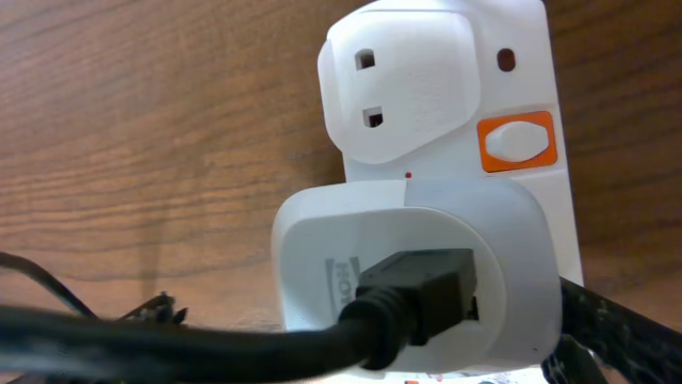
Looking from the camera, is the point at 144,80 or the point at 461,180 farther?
the point at 144,80

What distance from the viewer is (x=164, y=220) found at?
0.18 meters

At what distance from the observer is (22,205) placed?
0.719ft

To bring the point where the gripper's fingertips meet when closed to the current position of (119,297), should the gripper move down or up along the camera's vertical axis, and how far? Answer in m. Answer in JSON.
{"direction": "down", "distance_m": 0.025}

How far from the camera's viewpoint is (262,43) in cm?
15.1

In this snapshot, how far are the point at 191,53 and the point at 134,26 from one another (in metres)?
0.04

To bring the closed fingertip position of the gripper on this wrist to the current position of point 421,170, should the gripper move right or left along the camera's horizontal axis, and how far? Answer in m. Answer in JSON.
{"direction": "right", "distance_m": 0.026}

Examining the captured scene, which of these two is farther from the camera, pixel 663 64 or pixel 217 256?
pixel 217 256

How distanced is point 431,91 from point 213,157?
0.354 ft

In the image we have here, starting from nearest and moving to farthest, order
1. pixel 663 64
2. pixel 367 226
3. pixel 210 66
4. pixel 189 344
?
pixel 189 344
pixel 367 226
pixel 663 64
pixel 210 66

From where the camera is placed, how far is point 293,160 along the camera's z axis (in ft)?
0.49

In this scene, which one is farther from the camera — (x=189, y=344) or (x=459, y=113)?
(x=459, y=113)

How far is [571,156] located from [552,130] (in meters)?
0.02

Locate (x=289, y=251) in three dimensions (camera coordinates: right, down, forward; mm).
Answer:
(-12, 16, 89)

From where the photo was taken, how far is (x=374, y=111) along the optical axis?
0.11 m

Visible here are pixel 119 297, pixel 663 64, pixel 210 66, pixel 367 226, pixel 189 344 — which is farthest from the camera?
pixel 119 297

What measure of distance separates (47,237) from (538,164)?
26.6 centimetres

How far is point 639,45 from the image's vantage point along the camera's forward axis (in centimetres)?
10.6

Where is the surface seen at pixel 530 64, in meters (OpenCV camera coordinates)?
(0.054, -0.036, 0.097)

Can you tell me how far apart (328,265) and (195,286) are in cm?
11.7

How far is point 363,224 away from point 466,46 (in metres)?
0.06

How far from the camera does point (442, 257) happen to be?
63 mm

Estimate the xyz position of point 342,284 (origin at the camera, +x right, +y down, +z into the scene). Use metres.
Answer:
(0.001, 0.022, 0.083)

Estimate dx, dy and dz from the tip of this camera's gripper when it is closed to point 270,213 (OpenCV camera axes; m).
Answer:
(-0.030, -0.024, 0.060)

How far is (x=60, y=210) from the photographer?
20.7 cm

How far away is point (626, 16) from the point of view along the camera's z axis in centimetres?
10.7

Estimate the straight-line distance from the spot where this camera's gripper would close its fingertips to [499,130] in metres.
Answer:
0.07
